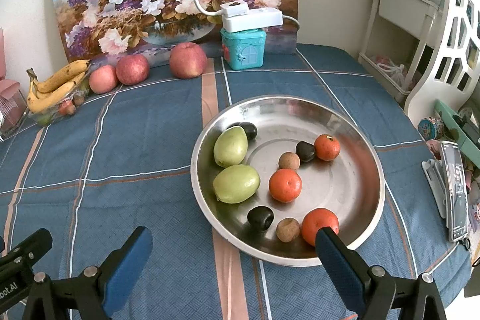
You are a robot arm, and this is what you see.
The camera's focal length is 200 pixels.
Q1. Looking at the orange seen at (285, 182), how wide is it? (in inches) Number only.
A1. 1.4

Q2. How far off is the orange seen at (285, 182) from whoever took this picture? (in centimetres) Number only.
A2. 20.6

